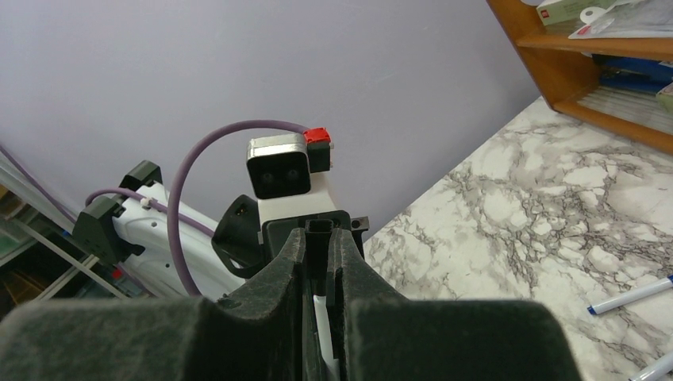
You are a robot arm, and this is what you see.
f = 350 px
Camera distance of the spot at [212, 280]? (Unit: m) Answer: 0.384 m
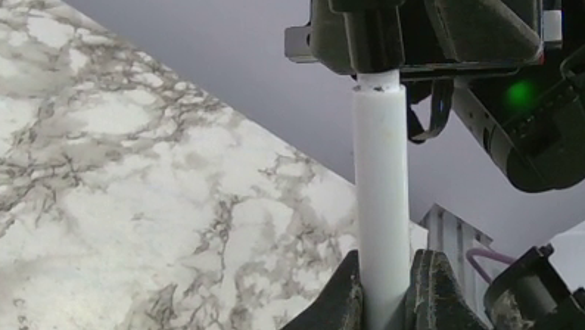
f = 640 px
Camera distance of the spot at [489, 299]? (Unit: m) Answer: 0.466 m
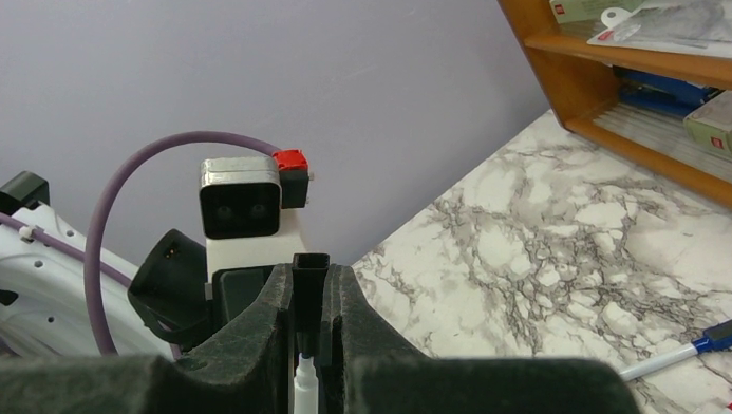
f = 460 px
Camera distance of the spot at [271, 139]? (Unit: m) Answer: 0.711 m
